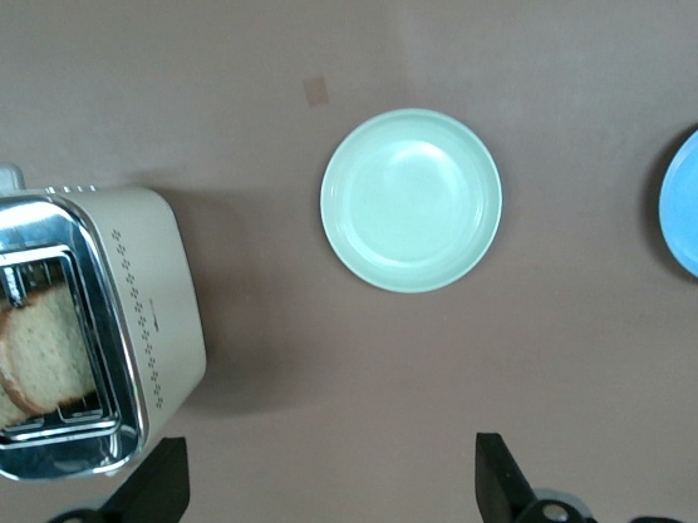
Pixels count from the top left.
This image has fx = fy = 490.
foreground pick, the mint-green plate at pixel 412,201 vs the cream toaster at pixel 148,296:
the cream toaster
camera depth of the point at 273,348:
59.5 centimetres
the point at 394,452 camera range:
61.4 centimetres
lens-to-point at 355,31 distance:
52.5 centimetres
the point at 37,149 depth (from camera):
56.3 centimetres
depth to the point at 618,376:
58.3 centimetres
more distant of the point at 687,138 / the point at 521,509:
the point at 687,138
